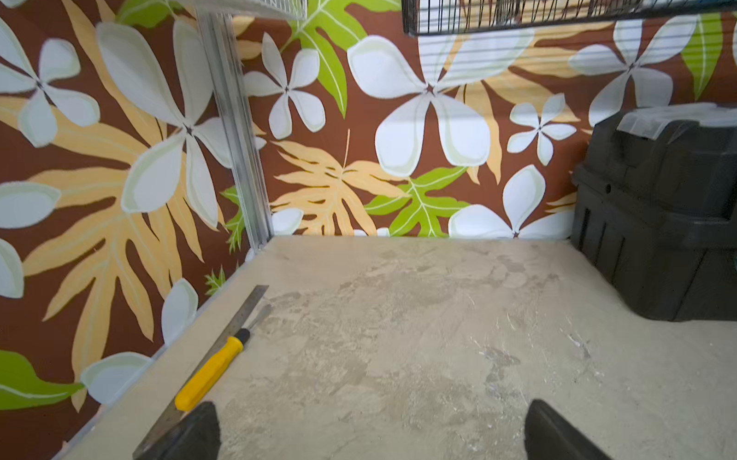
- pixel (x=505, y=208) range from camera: 533 mm
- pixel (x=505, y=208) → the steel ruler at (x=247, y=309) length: 434 mm
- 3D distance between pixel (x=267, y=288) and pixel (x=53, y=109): 266 mm
